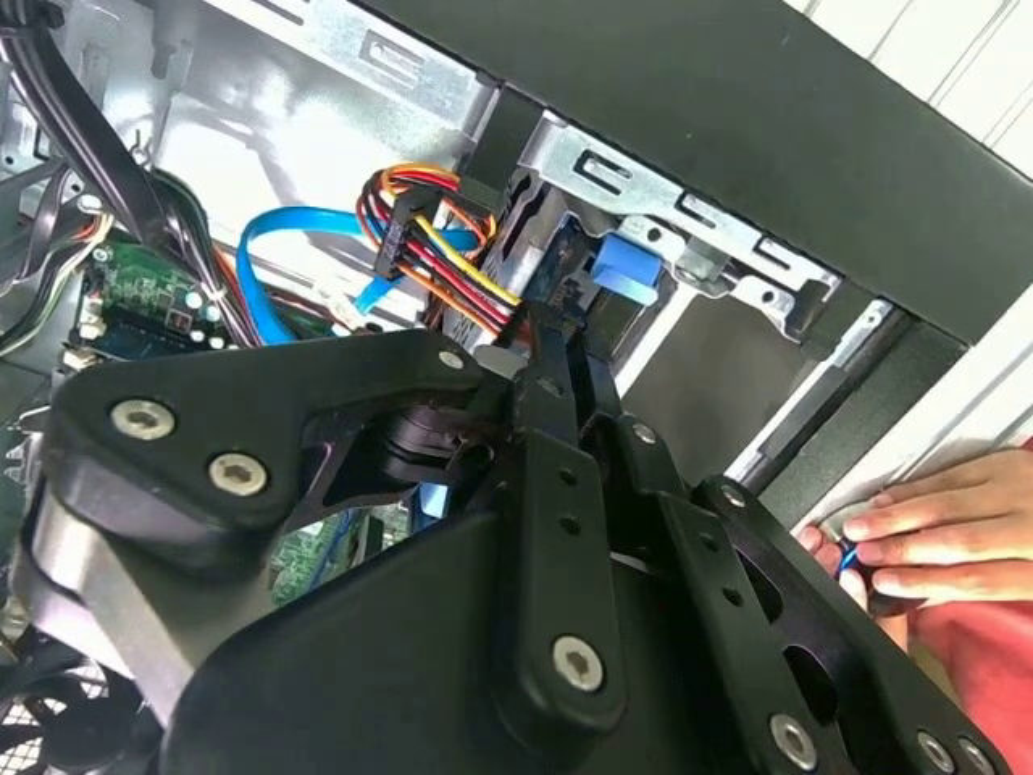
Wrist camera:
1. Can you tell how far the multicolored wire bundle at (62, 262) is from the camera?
28.2 cm
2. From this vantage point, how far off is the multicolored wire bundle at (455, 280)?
15.6 cm
